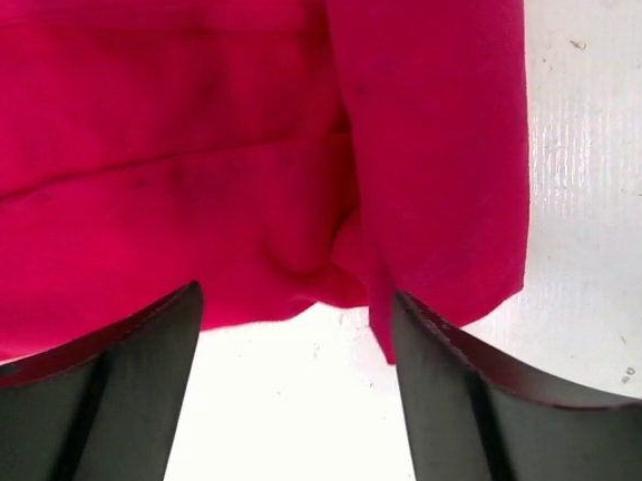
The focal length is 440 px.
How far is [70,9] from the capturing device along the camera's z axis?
16.1 centimetres

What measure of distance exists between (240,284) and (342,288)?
4.6 cm

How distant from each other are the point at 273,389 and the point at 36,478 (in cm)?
16.8

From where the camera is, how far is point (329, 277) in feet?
0.633

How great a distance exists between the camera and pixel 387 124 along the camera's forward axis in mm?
145

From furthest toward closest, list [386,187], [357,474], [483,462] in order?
[357,474], [386,187], [483,462]

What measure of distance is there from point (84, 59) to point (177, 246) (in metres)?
0.085

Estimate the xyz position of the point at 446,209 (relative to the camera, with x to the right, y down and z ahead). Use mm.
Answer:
(44, -11, 156)

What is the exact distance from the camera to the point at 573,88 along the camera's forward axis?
7.21 inches

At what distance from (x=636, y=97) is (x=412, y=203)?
4.57 inches

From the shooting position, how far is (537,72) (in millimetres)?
181

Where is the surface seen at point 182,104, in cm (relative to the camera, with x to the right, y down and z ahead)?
(-5.8, -5.7, 18.0)

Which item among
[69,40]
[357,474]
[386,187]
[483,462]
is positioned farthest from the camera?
[357,474]

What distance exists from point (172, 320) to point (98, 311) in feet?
0.337

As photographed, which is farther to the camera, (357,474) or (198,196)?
(357,474)

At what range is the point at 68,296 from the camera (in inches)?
7.83

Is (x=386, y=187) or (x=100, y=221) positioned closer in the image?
(x=386, y=187)

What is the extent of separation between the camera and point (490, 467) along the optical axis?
6.7cm

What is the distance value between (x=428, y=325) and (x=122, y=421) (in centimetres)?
7.3

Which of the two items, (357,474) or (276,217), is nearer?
(276,217)

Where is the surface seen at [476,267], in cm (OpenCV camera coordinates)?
(5.9, 1.0, 16.7)

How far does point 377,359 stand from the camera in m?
0.222

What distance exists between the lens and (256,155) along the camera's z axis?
182 mm
